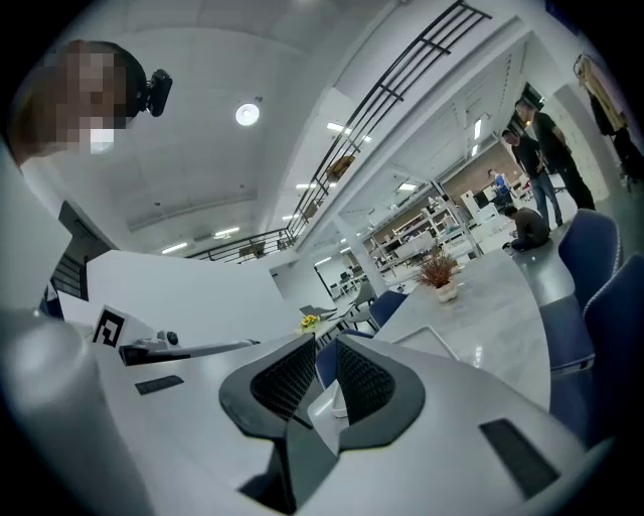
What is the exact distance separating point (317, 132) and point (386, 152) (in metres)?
3.389

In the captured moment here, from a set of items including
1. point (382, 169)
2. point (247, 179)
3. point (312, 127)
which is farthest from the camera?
point (247, 179)

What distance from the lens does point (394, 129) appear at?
1.853 meters

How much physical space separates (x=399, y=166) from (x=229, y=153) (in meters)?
4.862

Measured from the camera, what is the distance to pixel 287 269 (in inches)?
222.21

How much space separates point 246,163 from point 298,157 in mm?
1843

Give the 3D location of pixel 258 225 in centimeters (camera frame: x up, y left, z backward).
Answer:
(183.1, 332.0, -733.3)

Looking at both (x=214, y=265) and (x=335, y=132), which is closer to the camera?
(x=214, y=265)

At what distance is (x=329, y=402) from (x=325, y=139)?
6.314m

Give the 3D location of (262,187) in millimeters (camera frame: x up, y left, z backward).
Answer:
(2885, 2404, -5443)

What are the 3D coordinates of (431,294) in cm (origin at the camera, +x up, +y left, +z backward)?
(-19.2, -61.5, -75.2)

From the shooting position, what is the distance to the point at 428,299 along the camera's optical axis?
0.722m

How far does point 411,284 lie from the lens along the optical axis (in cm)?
329.5

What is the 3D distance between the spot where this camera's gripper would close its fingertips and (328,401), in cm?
53.7

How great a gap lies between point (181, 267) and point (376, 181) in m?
4.435

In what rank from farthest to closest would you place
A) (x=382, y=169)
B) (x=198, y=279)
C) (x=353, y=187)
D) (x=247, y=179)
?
(x=247, y=179)
(x=353, y=187)
(x=382, y=169)
(x=198, y=279)

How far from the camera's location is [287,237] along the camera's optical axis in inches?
217.75

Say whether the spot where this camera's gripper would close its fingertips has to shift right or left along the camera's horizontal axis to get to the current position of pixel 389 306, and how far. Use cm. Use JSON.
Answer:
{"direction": "right", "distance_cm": 45.9}

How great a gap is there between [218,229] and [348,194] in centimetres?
624.1

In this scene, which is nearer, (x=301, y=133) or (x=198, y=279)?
(x=198, y=279)

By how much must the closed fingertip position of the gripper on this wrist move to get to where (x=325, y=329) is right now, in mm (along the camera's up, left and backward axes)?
(-562, -29, -1205)

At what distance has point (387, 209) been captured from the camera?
266.6 cm

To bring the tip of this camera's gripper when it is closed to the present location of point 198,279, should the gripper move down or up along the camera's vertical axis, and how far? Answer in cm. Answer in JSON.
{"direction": "down", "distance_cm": 25.8}

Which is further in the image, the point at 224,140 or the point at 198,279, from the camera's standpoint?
the point at 224,140

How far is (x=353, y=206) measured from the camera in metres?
4.118

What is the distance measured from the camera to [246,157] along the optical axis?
4.135m

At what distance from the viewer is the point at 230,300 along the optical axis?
2.348 metres
